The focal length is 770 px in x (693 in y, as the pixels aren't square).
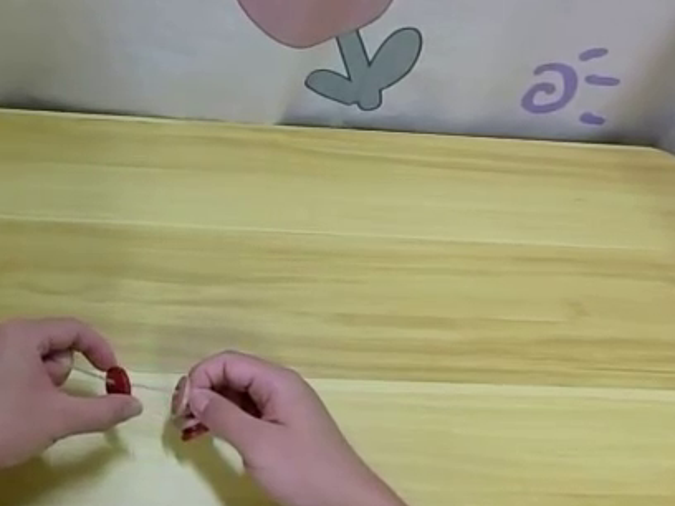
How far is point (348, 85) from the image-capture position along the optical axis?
28.61 inches

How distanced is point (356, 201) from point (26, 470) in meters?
0.35

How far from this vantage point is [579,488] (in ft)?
1.90

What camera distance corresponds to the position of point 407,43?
69.4 centimetres

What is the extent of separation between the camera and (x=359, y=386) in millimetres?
581

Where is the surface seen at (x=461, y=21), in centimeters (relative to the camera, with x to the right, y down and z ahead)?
(11.1, -22.8, 68.0)

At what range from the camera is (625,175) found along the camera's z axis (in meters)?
0.78

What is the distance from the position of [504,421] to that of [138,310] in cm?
27.5

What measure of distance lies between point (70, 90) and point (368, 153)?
0.28m

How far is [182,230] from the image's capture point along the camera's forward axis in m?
0.62

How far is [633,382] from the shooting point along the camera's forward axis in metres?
0.65

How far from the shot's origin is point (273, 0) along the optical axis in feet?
1.98

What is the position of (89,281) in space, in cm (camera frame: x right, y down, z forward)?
(-18.9, 2.6, 57.9)

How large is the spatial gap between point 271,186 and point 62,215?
0.593ft

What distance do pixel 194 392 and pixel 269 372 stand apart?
0.05 metres

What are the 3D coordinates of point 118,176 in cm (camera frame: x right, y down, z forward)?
(-18.5, -7.0, 63.5)

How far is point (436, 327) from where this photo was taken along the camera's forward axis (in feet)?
2.06
